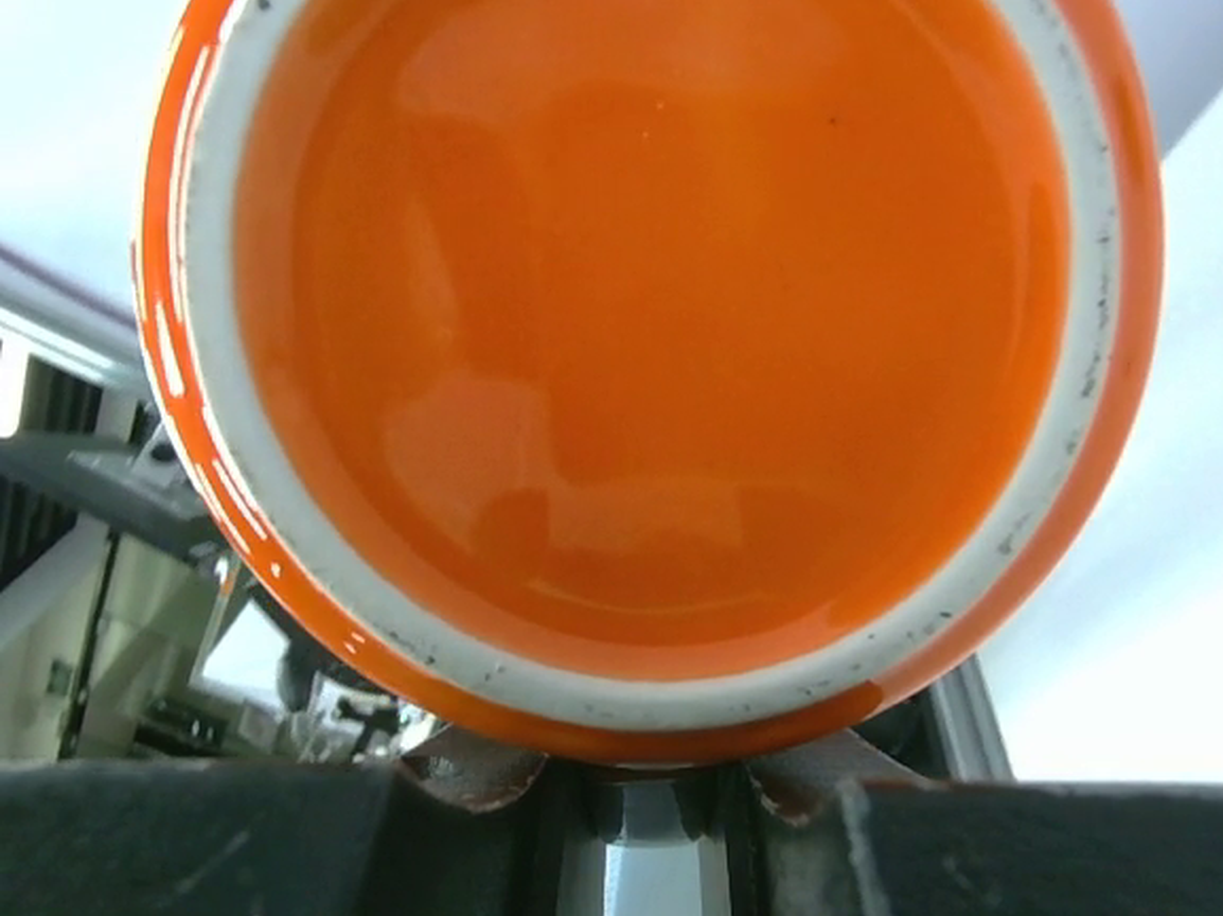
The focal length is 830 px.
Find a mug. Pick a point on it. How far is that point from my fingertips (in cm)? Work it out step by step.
Where the fingertips would meet: at (657, 603), depth ≈ 14.9 cm
Mug: at (647, 355), depth ≈ 8.1 cm
Ahead = object depth - fingertip depth = 8.1 - 14.9 = -6.8 cm
Right of the fingertips ≈ 0.1 cm
Down from the fingertips ≈ -3.3 cm
Total distance = sqrt(ahead^2 + right^2 + down^2) = sqrt((-6.8)^2 + 0.1^2 + (-3.3)^2) = 7.6 cm
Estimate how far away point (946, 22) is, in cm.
7.4
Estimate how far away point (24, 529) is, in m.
3.659
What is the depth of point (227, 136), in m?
0.065
